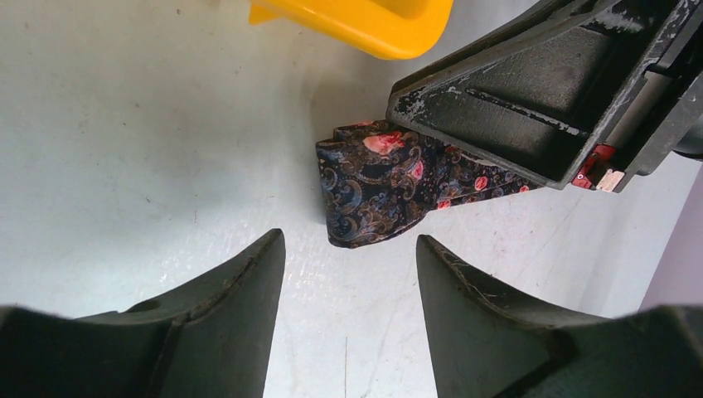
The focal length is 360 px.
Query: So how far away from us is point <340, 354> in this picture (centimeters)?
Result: around 22.9 cm
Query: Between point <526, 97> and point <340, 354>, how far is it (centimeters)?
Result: around 18.3 cm
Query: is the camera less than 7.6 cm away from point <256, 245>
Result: no
